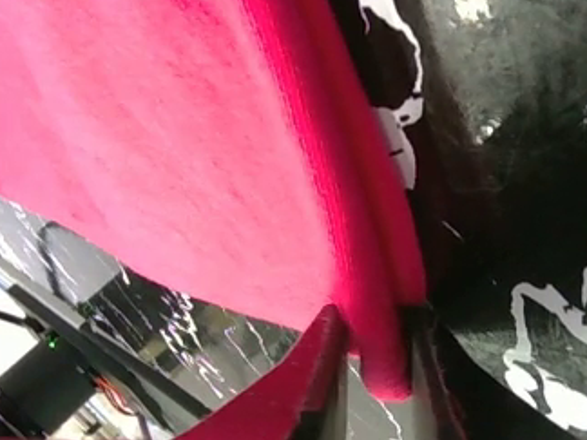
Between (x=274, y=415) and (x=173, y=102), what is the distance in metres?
0.068

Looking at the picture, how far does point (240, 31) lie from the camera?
0.334ft

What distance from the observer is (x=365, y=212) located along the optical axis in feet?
0.373

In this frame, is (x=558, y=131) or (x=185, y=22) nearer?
(x=558, y=131)

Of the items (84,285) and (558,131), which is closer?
(558,131)

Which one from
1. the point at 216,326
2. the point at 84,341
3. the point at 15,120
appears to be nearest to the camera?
the point at 15,120

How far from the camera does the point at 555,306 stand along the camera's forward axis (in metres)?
0.111

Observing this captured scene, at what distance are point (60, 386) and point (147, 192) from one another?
1.496ft

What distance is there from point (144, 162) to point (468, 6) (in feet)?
0.314

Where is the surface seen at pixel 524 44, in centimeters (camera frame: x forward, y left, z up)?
(8.1, -2.7, 2.1)

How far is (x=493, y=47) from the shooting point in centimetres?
8.5

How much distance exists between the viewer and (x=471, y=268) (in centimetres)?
12.1

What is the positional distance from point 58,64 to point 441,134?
0.298 ft

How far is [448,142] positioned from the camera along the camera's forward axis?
0.338ft

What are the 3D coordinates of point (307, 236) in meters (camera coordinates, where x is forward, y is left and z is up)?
(0.134, -0.003, -0.003)

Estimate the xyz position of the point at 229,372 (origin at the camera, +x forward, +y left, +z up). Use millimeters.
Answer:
(312, 27, -66)

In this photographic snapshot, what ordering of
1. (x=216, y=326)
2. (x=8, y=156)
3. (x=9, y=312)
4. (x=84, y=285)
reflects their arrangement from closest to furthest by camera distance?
1. (x=8, y=156)
2. (x=216, y=326)
3. (x=84, y=285)
4. (x=9, y=312)

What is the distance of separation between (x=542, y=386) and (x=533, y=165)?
0.188 ft

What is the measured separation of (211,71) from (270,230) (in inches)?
1.49

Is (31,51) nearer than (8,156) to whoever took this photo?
Yes

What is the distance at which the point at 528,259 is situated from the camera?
0.108 metres

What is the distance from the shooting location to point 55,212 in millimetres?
245

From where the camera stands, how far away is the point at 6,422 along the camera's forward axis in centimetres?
57.0
